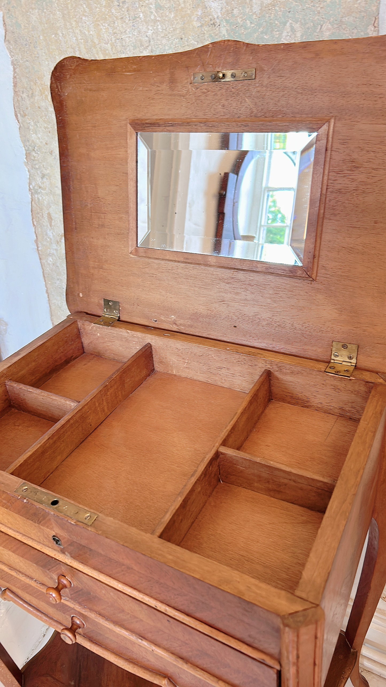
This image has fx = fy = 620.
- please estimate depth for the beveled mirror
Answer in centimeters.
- 79.9 cm
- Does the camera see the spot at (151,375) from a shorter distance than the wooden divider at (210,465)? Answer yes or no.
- No
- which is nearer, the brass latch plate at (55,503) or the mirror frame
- The brass latch plate
